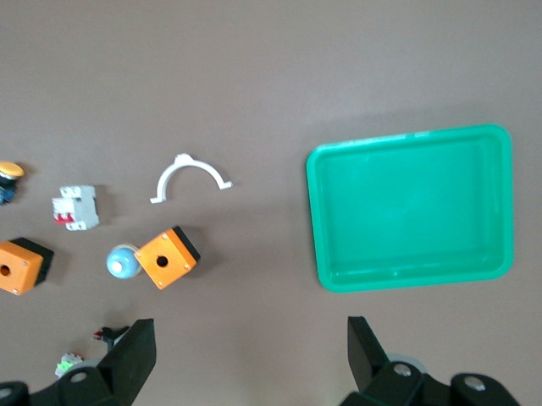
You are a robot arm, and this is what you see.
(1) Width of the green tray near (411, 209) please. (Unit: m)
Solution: Around 0.328 meters.
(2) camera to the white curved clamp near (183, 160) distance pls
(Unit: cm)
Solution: Around 58.3 centimeters.
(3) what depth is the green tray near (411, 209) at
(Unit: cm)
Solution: Around 57.7 centimeters.
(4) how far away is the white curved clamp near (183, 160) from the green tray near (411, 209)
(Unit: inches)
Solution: Around 16.3 inches.
